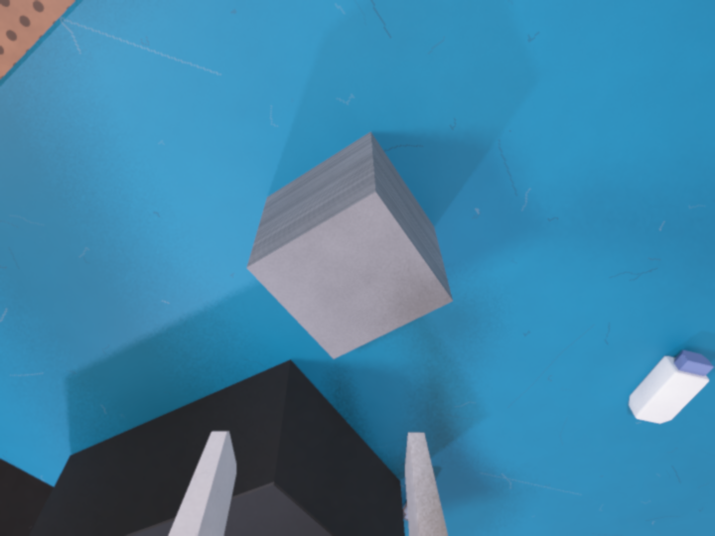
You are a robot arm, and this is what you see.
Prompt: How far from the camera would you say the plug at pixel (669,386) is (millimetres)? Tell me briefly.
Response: Looks like 292 millimeters.

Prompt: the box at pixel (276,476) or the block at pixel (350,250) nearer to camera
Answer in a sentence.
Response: The block is in front.

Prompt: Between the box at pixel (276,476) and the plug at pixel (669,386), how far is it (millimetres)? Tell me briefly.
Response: About 220 millimeters.

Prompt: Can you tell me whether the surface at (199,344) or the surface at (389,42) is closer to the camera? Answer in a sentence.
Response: It looks like the surface at (389,42) is nearer.

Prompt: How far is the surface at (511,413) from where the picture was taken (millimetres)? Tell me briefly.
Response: 325 millimeters.

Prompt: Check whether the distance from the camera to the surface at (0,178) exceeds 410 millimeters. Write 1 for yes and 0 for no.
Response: 0

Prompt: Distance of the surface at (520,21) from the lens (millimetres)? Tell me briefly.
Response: Roughly 197 millimeters.

